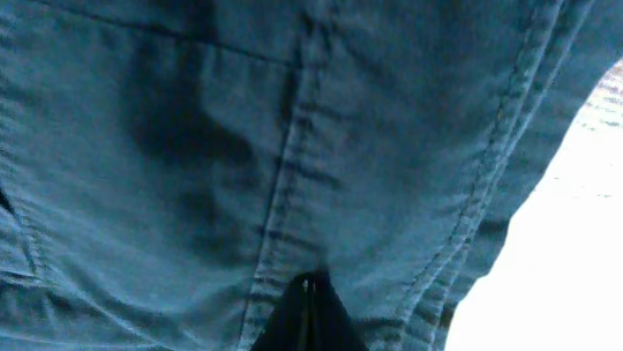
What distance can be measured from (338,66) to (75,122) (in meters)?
0.055

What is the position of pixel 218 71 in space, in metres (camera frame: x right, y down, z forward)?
(-0.018, -0.020, 0.071)

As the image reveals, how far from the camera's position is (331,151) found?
7.7cm

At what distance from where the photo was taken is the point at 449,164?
0.079 meters

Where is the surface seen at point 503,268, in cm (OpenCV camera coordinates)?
(5.0, 2.4, 9.8)

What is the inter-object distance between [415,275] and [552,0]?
0.067 m

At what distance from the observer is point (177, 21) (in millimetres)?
66

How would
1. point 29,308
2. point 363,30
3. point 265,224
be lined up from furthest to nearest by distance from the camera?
point 29,308, point 265,224, point 363,30

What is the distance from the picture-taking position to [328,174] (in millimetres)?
80

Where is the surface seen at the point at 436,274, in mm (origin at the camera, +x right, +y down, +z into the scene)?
(32, 25, 97)

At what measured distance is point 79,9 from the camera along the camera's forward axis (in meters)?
0.066

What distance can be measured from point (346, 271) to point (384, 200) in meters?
0.023

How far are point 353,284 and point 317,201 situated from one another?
0.027 meters

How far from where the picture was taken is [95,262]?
9.7 centimetres

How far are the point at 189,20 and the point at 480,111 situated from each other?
58mm

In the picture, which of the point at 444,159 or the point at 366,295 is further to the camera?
the point at 366,295

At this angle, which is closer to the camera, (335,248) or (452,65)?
(452,65)

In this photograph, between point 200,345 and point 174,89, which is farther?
point 200,345

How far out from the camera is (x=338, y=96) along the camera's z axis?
0.072m

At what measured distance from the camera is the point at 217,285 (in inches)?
3.85

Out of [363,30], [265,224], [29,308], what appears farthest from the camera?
[29,308]

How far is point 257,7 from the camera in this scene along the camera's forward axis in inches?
2.54
